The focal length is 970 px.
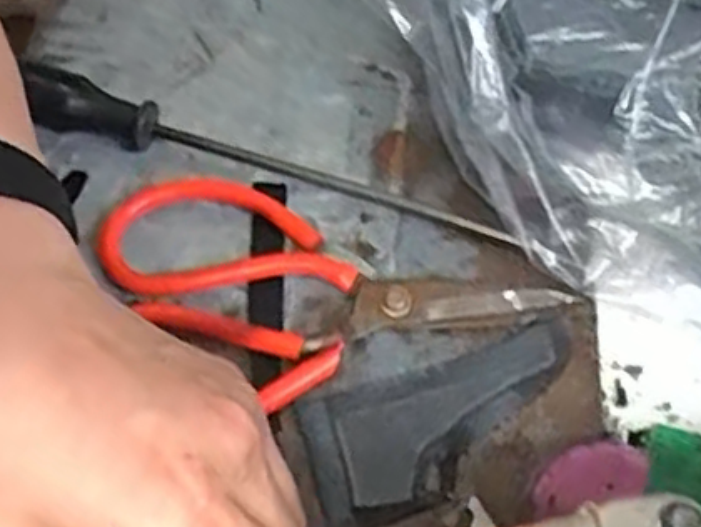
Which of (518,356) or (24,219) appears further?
(518,356)

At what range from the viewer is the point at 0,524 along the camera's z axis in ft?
0.739

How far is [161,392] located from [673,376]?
0.731 feet

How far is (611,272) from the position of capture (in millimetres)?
380

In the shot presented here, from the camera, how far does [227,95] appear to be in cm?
43.6

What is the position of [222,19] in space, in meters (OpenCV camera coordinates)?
(-0.061, -0.116, 0.462)

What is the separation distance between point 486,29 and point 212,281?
5.75 inches

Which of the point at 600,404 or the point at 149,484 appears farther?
the point at 600,404

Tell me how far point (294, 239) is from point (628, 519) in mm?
208

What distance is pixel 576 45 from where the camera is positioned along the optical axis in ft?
1.174

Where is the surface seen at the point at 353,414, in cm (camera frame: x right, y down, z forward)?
(0.1, 5.6, 36.0)

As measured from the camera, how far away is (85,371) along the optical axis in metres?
0.227

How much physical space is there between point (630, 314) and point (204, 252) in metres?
0.172

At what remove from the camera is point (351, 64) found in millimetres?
445

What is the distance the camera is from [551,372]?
37.0 cm

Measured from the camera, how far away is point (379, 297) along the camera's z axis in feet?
1.227

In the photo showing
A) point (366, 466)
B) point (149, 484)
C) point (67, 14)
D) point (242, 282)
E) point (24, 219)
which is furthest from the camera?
point (67, 14)

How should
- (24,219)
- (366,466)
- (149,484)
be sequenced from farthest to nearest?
(366,466)
(24,219)
(149,484)

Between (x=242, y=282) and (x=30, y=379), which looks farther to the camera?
(x=242, y=282)

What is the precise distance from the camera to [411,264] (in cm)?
39.5

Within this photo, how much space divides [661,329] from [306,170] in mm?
158

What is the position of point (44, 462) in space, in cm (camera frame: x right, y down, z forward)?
(-7.0, 4.5, 21.9)
